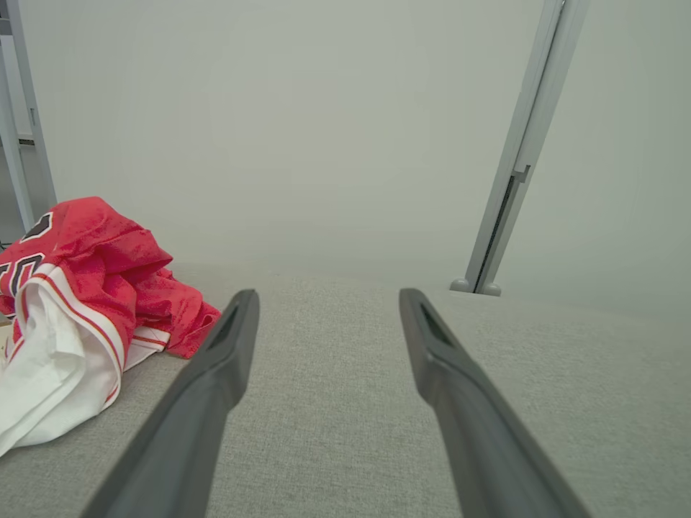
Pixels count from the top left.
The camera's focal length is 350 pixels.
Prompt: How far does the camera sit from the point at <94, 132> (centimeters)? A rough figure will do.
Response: 74 cm.

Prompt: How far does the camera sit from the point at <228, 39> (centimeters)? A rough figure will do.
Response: 66 cm.

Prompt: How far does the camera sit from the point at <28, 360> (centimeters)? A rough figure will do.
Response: 22 cm.

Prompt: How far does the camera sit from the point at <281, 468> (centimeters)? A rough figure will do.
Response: 22 cm.

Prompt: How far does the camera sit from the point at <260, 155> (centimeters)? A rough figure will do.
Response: 74 cm.

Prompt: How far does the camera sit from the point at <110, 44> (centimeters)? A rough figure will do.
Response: 67 cm.

